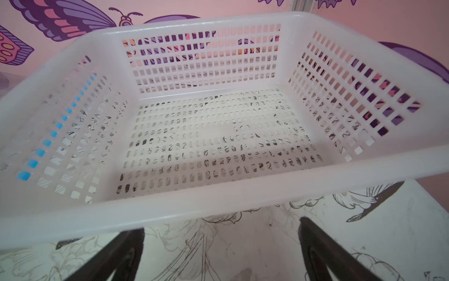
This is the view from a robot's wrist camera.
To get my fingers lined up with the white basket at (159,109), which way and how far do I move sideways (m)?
0.109 meters to the left
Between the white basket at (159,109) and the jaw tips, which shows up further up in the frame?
the white basket at (159,109)
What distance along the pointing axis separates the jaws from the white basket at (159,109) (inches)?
~8.0 inches
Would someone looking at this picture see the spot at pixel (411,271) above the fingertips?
no
